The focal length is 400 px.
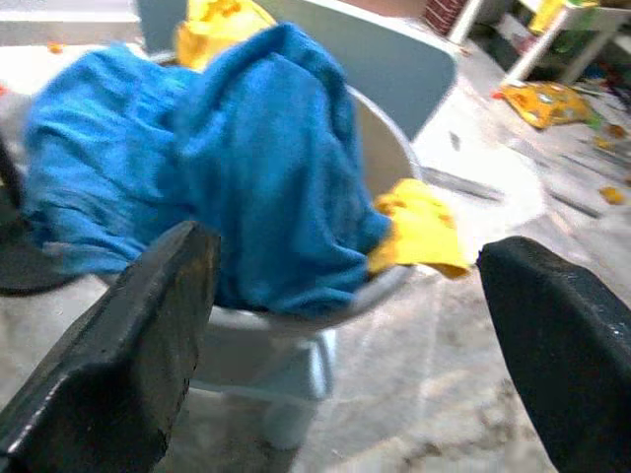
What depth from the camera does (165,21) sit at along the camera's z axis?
0.45 m

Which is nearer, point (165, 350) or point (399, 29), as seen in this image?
point (165, 350)

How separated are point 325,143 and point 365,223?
9.2 centimetres

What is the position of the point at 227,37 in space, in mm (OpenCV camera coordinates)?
(-77, -169, 342)

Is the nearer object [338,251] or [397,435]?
[338,251]

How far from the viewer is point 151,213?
11.42 inches

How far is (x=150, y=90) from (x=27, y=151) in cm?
10.3

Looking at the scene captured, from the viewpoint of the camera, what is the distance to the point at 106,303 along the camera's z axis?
0.06 meters

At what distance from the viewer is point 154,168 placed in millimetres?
290

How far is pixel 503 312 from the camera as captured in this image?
0.300ft

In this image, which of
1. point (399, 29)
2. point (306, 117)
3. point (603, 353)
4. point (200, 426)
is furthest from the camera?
point (200, 426)

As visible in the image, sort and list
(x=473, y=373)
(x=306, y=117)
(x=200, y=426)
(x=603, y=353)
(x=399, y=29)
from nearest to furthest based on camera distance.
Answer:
(x=603, y=353)
(x=306, y=117)
(x=399, y=29)
(x=200, y=426)
(x=473, y=373)

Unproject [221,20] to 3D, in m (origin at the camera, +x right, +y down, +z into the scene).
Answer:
(-0.092, -0.207, 0.383)

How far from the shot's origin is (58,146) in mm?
291

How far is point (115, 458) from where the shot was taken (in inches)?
2.39

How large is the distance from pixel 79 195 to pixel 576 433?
30.4 centimetres

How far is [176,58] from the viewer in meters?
0.40

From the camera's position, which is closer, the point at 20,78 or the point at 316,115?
the point at 316,115

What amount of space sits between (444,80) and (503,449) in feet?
2.65

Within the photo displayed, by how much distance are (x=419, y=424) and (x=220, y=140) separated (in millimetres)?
814

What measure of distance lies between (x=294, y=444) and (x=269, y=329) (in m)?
0.60

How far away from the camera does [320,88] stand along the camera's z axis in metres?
0.26

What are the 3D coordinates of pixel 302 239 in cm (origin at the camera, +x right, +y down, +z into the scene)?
(-0.9, 0.5, 25.9)
